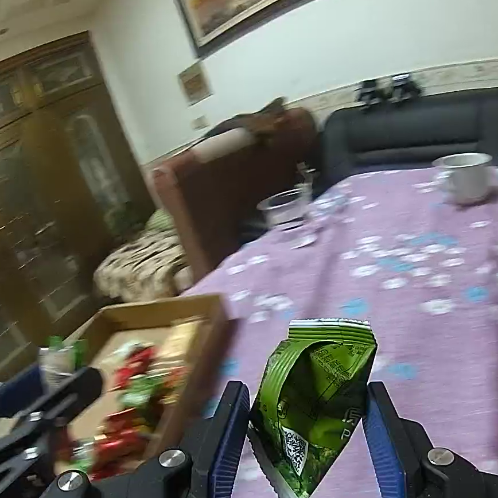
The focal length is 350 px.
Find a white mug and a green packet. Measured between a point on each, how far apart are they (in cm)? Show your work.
White mug: pixel (464, 175), depth ≈ 45.7 cm
Green packet: pixel (311, 400), depth ≈ 11.1 cm
Difference in the image plane ≈ 31.8 cm
Depth difference = 45.7 - 11.1 = 34.6 cm
Total distance = √(difference in the image plane² + depth difference²) = √(31.8² + 34.6²) = 47.0 cm
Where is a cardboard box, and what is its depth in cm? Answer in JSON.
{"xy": [145, 322], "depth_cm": 43.5}
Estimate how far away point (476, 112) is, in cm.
117.8
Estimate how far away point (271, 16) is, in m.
1.57
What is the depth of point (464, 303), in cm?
30.4
